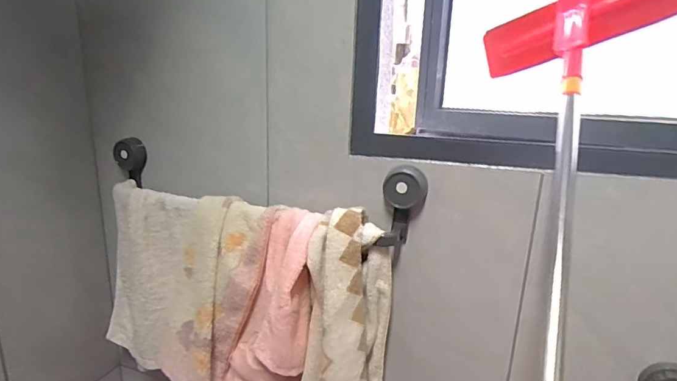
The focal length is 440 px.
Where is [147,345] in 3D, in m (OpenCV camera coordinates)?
(-0.377, 0.306, 0.830)

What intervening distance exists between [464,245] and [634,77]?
1.060 ft

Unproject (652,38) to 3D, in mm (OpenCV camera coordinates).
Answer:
(419, -203, 635)

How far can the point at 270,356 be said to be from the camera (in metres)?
0.655

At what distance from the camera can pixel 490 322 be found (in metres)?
0.664

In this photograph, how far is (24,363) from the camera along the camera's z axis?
2.634 ft

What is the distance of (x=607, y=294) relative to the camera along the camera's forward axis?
607 millimetres

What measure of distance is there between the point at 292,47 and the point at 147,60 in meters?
0.382

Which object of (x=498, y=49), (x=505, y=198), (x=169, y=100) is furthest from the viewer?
(x=169, y=100)

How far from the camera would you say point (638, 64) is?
0.644 metres

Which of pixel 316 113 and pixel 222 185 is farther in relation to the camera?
pixel 222 185

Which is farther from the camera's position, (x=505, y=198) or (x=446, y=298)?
(x=446, y=298)

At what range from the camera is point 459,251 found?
0.658m

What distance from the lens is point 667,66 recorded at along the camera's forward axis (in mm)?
632

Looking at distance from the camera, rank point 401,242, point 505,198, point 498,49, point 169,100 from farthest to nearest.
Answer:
point 169,100 → point 498,49 → point 401,242 → point 505,198

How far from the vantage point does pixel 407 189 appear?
635 millimetres

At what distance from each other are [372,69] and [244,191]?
0.467 metres

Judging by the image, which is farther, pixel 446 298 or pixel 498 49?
pixel 498 49

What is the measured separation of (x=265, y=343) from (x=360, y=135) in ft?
1.144

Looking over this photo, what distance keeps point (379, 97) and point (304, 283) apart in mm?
377

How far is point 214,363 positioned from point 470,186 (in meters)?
0.506

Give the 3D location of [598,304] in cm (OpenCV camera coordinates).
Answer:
(34.7, 15.3, 61.0)

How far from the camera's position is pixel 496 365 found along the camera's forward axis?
673 mm
